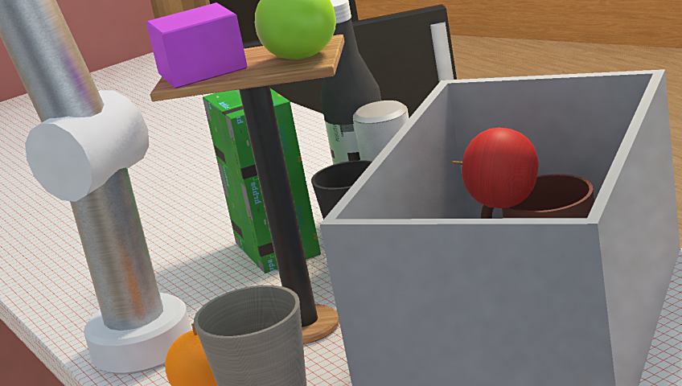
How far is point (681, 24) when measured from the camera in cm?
452.7

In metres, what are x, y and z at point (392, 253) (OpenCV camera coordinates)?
(0.036, 0.043, 0.922)

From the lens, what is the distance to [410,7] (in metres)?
5.295

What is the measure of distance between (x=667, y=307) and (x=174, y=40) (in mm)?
458

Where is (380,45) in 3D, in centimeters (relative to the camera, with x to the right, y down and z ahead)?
(7.3, -27.2, 240.5)

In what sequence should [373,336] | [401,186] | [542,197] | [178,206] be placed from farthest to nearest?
[178,206], [542,197], [401,186], [373,336]

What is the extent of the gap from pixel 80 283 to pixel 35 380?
88.6 cm

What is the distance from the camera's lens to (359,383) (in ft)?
3.219

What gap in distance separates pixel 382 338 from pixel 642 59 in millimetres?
3764

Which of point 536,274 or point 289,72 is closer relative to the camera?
point 536,274

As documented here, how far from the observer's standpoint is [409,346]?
950mm

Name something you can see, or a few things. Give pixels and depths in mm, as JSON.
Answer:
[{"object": "block", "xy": [197, 44], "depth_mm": 1026}]

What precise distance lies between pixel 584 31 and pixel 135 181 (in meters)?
3.466

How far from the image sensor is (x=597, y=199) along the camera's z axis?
34.98 inches

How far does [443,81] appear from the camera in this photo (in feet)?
3.872

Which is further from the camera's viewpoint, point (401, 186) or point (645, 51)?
point (645, 51)

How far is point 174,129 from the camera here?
173.8 centimetres

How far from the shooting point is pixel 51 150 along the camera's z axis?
1.067m
